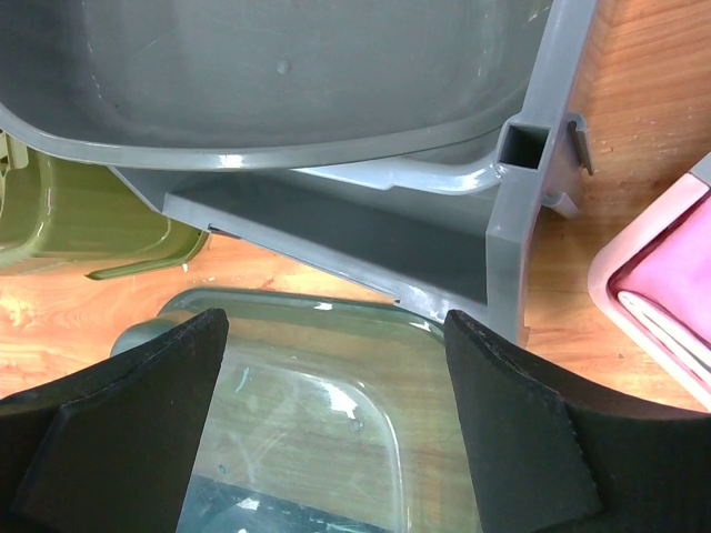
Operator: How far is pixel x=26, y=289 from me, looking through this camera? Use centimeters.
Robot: approximately 64.5cm
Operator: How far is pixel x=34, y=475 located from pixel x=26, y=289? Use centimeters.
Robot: approximately 73.5cm
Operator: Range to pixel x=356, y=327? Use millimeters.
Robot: approximately 359mm
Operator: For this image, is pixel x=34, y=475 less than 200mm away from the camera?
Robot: yes
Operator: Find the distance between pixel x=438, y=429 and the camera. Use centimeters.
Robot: approximately 32.7cm
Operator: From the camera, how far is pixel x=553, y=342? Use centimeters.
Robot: approximately 28.5cm
